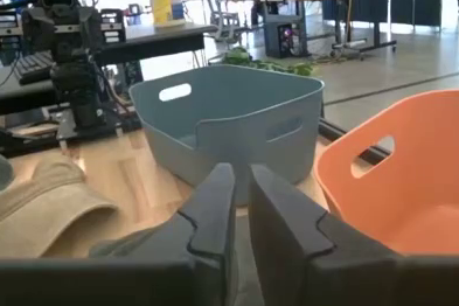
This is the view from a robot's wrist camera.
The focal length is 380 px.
**In this wrist-cam shot, is the beige hat at (14, 220) on the left or the right side of the fingers?**
left

**Gripper-frame vertical error to the beige hat at (14, 220)?**
down: 20.1 cm

**How far ahead of the fingertips, along the approach axis, is the beige hat at (14, 220)?**
about 25.6 cm

